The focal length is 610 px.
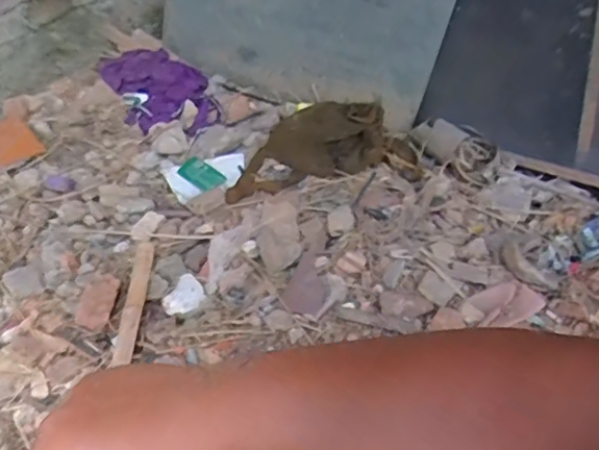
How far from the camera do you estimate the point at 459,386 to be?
0.308m

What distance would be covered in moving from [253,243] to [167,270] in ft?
0.517

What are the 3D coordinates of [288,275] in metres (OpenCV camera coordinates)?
(-0.020, 0.087, 1.042)

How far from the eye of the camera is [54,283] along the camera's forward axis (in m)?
1.016

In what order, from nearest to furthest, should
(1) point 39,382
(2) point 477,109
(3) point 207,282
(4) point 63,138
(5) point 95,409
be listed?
(5) point 95,409
(1) point 39,382
(3) point 207,282
(2) point 477,109
(4) point 63,138

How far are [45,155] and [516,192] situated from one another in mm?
901

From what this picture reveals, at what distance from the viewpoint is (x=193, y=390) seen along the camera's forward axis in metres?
0.325

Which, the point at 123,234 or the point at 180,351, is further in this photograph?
the point at 123,234

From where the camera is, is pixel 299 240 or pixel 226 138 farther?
pixel 226 138

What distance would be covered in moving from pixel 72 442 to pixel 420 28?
3.361 feet

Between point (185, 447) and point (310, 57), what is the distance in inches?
40.22

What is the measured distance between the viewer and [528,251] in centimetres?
100.2

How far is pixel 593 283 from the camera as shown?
93.3 centimetres

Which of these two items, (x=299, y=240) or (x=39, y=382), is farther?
(x=299, y=240)

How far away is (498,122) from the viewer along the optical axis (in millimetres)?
1097

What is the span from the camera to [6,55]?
128.7 centimetres

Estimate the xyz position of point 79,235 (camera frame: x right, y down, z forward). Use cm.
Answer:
(-39.8, 2.0, 108.9)

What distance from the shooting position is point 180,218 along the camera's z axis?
1.136 m

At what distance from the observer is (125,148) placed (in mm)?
1255

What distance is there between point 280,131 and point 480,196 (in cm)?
40.0

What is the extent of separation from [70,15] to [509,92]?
98.2 centimetres

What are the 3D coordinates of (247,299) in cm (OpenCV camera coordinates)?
(-8.7, 12.4, 100.6)

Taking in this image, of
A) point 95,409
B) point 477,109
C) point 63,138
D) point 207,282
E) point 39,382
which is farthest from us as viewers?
point 63,138
